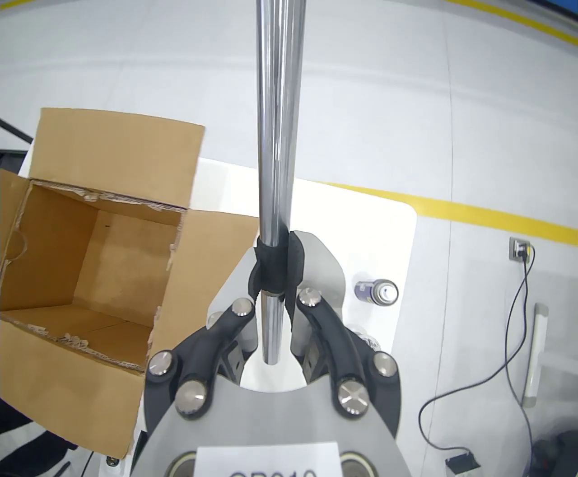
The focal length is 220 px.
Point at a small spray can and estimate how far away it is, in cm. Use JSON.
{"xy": [376, 291], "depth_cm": 34.1}
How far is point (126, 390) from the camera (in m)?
0.269
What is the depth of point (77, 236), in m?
0.437
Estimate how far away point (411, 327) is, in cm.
89.7
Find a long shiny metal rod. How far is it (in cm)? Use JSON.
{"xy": [276, 135], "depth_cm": 8.5}
